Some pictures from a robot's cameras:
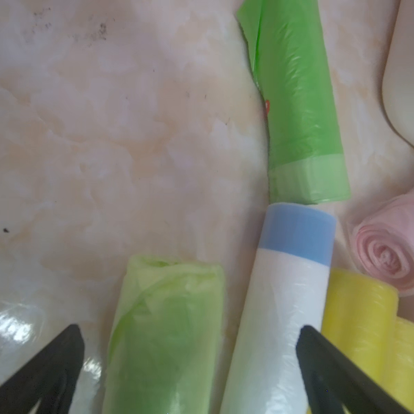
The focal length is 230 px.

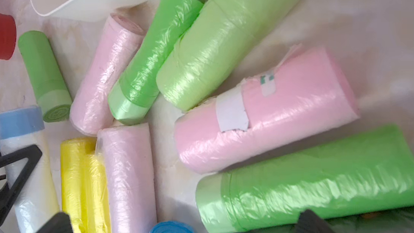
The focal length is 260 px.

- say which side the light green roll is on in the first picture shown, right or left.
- Right.
